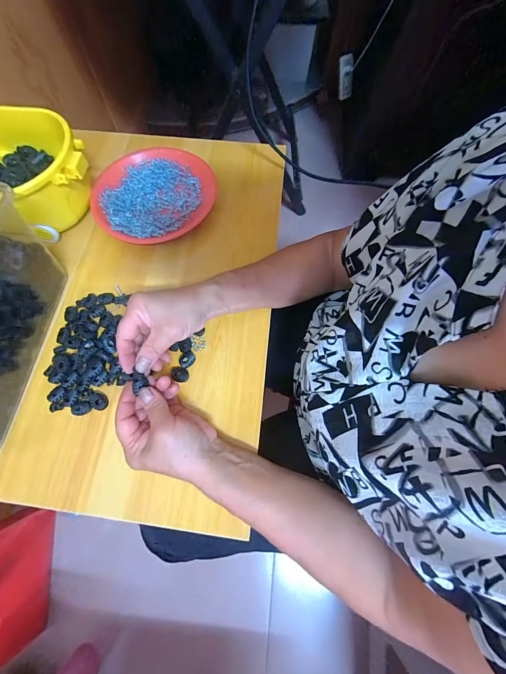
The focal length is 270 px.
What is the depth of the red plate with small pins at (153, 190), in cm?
45.1
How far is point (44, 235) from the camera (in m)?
0.410
